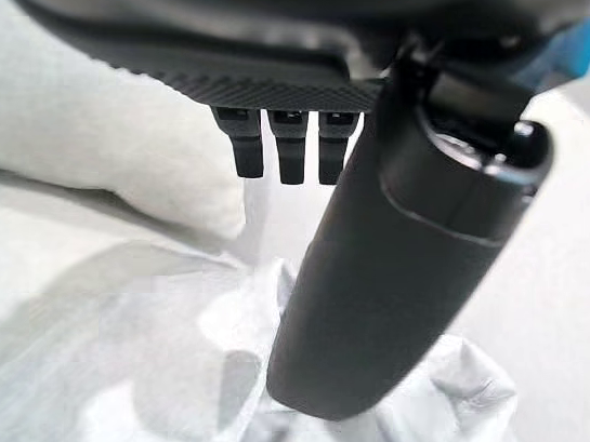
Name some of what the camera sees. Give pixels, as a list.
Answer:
- cloth (175, 379)

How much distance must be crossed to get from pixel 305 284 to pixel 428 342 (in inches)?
1.25

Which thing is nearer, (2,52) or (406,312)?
(406,312)

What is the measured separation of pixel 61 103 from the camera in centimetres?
20.0

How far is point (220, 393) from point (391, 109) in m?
0.17

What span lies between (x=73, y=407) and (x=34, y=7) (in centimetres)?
17.1

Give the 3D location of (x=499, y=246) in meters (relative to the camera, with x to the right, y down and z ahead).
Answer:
(0.037, 0.005, 0.057)

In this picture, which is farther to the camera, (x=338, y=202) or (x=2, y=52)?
(x=2, y=52)

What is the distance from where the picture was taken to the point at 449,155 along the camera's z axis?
0.158ft

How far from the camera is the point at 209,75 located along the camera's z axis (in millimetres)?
60

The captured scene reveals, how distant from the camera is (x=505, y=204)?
0.165 feet

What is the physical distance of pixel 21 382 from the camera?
16.2cm

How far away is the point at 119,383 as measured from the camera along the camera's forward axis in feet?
0.56

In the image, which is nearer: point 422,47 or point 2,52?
point 422,47

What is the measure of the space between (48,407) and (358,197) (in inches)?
7.05

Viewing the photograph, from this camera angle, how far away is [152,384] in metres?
0.17

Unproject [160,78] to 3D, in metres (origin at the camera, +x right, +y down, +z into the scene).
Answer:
(-0.025, -0.027, 0.063)

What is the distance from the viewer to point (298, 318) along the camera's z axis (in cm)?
8.7
